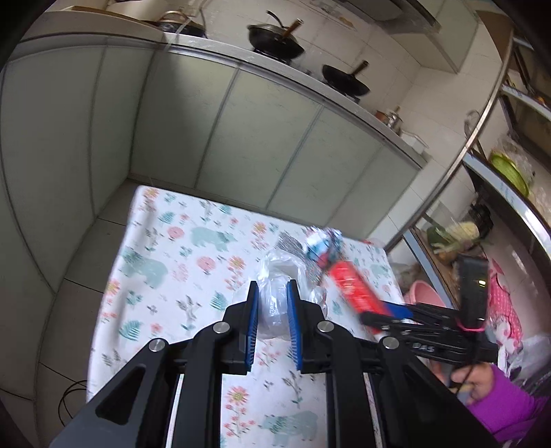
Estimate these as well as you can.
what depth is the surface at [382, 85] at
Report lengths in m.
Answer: 1.160 m
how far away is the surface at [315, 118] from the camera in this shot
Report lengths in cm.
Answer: 84.8 cm
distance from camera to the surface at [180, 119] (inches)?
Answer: 30.5 in
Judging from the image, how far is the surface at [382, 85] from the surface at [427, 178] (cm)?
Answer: 81.1 cm
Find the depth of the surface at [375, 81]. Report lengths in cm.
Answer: 114.3 cm
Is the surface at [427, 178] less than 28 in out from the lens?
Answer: No
